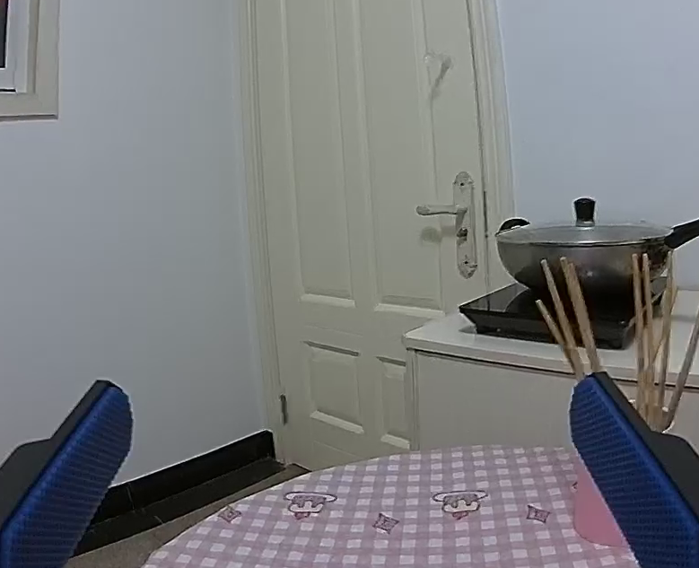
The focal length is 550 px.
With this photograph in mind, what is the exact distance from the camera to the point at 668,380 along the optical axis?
596mm

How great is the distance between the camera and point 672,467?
0.077m

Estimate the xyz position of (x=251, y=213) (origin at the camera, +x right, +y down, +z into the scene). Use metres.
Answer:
(-0.337, -0.242, 1.882)

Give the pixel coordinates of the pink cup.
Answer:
[596, 518]

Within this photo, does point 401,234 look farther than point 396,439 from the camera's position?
No

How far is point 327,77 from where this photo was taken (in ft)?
5.133

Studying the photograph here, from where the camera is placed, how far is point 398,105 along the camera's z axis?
140.5cm

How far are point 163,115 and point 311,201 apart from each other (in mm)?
558

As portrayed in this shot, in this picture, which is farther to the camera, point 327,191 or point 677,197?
point 327,191

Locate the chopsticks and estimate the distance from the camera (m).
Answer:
(649, 338), 0.450 m

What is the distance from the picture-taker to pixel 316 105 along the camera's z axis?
1617mm

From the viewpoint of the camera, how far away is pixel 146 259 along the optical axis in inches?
65.40

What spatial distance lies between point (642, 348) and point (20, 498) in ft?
1.617

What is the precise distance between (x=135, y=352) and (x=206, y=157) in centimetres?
68.3

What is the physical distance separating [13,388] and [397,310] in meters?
1.130

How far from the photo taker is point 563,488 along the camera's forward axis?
0.508 meters

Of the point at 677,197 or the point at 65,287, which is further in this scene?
the point at 65,287

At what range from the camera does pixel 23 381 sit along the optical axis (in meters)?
1.387

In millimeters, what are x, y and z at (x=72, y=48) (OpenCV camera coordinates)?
(-835, -684, 1401)
